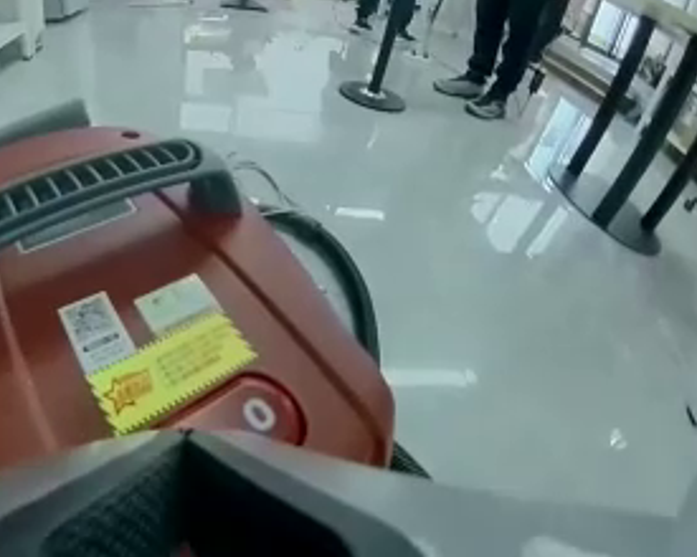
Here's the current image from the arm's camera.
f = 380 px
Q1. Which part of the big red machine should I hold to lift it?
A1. The dark ribbed handle on top

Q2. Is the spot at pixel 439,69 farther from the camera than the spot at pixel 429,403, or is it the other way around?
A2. spot at pixel 439,69

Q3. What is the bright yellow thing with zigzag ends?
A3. A sticker or label

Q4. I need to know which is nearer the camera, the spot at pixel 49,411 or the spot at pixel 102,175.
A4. spot at pixel 49,411

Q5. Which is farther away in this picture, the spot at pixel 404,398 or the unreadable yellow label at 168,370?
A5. spot at pixel 404,398

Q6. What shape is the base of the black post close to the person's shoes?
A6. It is a flat, round disc.

